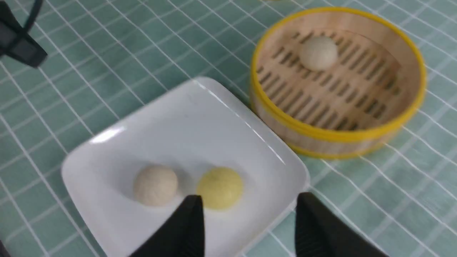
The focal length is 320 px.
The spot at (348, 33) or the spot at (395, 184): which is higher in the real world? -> The spot at (348, 33) is higher.
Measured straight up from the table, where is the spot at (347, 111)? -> Its height is 30 mm.
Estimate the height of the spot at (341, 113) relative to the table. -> It's 30 mm up.
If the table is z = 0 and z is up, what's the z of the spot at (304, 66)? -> It's 30 mm up.
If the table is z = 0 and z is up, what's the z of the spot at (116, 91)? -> It's 0 mm up.
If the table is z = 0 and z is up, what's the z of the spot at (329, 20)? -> Its height is 54 mm.
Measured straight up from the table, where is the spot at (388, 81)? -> Its height is 34 mm.
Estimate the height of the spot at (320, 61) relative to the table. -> It's 48 mm up.
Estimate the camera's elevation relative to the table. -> The camera is at 391 mm.
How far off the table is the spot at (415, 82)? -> Its height is 63 mm.
